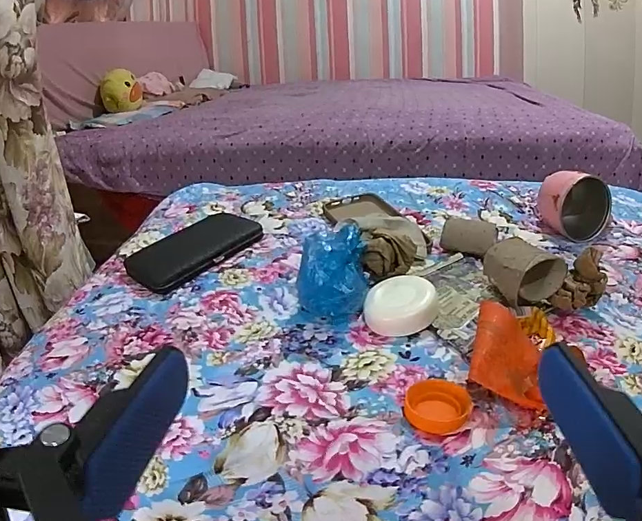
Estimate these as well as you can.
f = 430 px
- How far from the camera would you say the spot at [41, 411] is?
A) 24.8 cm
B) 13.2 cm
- A
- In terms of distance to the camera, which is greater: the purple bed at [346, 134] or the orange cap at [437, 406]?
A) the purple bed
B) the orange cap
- A
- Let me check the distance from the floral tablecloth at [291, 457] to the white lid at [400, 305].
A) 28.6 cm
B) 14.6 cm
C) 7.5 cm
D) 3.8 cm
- B
